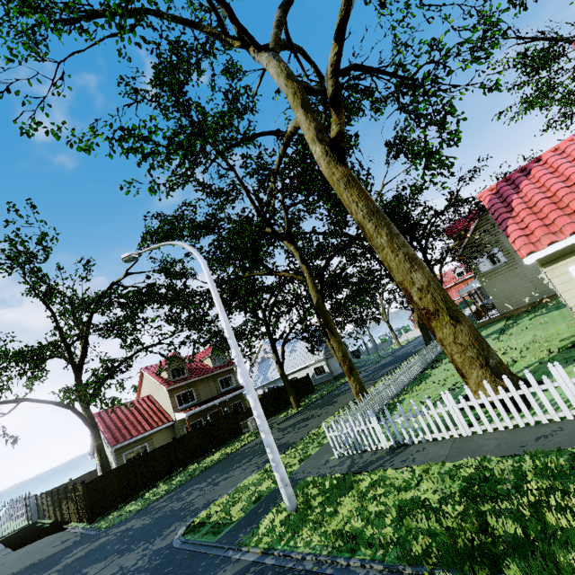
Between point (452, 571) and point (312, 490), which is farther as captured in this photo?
point (312, 490)

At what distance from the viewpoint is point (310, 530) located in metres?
6.16

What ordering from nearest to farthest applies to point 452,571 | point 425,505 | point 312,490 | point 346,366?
point 452,571, point 425,505, point 312,490, point 346,366

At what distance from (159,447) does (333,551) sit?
19353 mm

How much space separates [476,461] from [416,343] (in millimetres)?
36244

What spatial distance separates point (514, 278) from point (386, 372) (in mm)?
12902

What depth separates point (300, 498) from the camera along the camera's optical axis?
25.5 feet

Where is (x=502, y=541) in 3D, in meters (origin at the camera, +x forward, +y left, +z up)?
(3.95, -2.95, -3.48)

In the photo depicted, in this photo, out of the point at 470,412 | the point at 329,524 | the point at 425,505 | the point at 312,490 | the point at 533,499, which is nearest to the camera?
the point at 533,499

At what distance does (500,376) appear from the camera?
7820 millimetres

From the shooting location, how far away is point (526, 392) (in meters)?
6.29

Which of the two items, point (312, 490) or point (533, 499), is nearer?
point (533, 499)

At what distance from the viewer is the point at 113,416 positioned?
26016mm

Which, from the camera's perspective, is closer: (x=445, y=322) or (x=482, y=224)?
(x=445, y=322)

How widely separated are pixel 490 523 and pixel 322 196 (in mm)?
16782

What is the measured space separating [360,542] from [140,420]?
26786 mm

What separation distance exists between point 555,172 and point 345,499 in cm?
1278

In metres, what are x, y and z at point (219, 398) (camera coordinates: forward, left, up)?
(28.36, 6.69, -10.94)

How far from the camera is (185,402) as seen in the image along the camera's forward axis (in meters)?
28.1

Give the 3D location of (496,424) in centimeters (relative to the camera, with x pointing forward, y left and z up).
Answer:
(669, -486, -319)

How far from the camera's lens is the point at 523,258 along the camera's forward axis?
30.0ft

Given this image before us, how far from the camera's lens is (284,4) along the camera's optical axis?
13875 millimetres

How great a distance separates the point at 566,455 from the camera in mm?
4902
